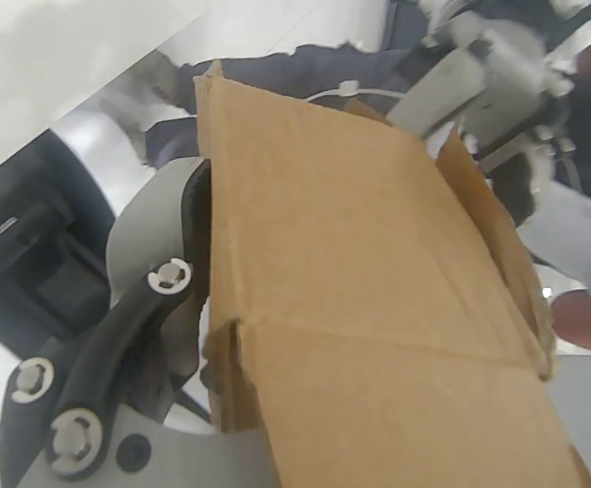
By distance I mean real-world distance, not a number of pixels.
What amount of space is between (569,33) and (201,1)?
29.5 cm

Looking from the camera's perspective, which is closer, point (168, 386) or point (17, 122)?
point (168, 386)

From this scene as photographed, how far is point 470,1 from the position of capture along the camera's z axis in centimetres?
25.0

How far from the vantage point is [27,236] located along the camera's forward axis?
2.119 ft

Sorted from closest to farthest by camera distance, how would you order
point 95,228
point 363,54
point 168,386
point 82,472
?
1. point 82,472
2. point 168,386
3. point 95,228
4. point 363,54

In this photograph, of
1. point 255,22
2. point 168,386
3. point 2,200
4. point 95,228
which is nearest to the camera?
point 168,386

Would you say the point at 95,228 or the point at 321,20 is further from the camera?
the point at 321,20

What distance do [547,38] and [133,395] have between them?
0.975ft

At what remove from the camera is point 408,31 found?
3.912 m

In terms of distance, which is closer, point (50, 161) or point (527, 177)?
point (527, 177)

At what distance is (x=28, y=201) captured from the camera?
64.1 cm

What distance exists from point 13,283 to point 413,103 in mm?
742

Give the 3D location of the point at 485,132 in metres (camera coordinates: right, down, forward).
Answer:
(0.106, -0.063, 0.224)

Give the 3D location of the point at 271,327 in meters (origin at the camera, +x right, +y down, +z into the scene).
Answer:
(-0.004, 0.015, 0.069)

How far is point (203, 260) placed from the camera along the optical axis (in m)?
0.087

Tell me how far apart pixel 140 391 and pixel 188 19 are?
1.173 feet

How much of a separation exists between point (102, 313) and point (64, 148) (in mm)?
353

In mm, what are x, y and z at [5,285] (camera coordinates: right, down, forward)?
(-539, 86, 614)

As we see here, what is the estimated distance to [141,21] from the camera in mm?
269

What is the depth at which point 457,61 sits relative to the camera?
198mm

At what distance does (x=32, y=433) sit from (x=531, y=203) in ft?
0.788

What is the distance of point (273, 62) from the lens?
97.9cm

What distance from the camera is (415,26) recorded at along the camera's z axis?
12.713ft
